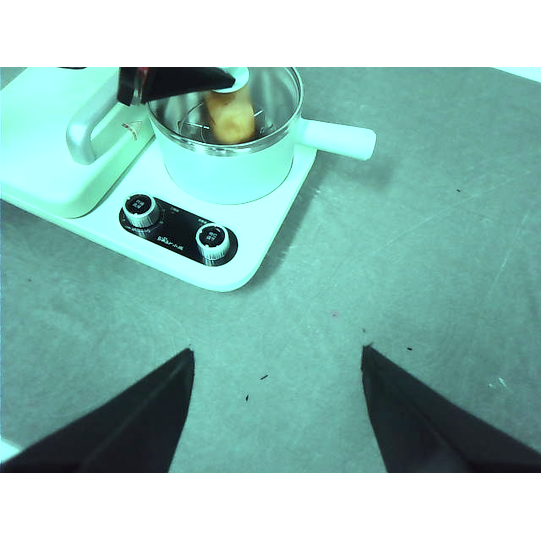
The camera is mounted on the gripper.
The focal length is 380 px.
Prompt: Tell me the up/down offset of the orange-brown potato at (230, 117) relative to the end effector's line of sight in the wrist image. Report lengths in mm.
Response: 75 millimeters up

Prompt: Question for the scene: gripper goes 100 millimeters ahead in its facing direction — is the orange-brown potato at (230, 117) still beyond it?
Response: yes

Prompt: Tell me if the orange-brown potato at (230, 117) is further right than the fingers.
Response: no

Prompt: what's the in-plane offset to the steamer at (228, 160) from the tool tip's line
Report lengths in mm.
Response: 47 millimeters left, 37 millimeters up

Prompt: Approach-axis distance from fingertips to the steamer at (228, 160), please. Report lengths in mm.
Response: 273 millimeters

